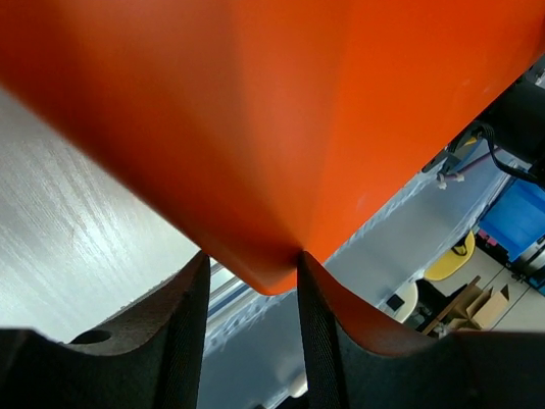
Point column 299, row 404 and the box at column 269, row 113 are 37.6 in apart.
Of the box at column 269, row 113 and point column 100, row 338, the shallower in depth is point column 100, row 338.
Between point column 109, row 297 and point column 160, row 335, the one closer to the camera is point column 160, row 335.
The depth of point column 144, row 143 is 3.3 in.
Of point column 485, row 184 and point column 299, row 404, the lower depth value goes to point column 485, row 184.
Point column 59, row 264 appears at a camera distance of 6.2 in.
